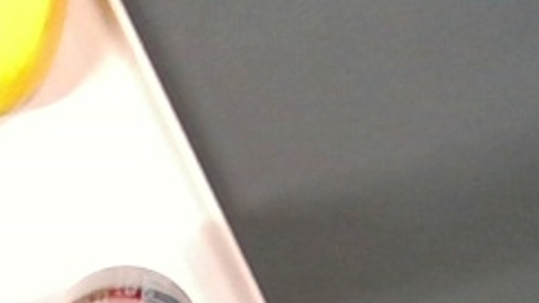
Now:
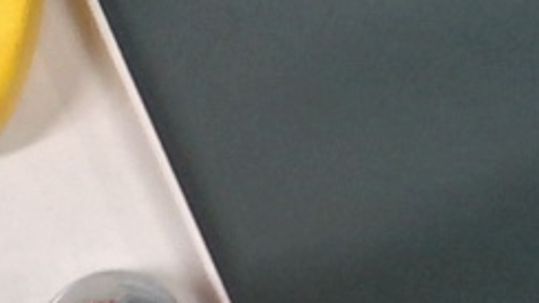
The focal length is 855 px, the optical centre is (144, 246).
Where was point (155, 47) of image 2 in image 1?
[162, 17]
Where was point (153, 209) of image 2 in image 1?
[164, 148]
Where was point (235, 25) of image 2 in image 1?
out of view
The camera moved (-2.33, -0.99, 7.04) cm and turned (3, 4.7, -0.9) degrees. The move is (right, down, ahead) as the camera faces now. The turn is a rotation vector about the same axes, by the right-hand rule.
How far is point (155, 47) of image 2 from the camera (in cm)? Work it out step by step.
Same point in image 1: (162, 17)
Lens distortion: small
Corrected for the turn = (162, 17) rotated by (-3, -4.7, 0.9) degrees = (95, 64)
Disparity in x = 95 - 155 = -60 px
Pixels from centre = 95 - 144 = -49 px
Depth = (focal length * move right - pixels from centre * move ahead) / disparity = (855 * (-2.33) - (-49) * 7.04) / (-60) = (-1992.15 - (-344.96)) / (-60) = -1647.19 / (-60) = 27.5 cm
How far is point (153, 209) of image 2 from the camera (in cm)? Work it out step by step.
Same point in image 1: (164, 148)
Lens distortion: small
Corrected for the turn = (164, 148) rotated by (-3, -4.7, 0.9) degrees = (95, 193)
Disparity in x = 95 - 153 = -58 px
Pixels from centre = 95 - 144 = -49 px
Depth = (focal length * move right - pixels from centre * move ahead) / disparity = (855 * (-2.33) - (-49) * 7.04) / (-58) = (-1992.15 - (-344.96)) / (-58) = -1647.19 / (-58) = 28.4 cm
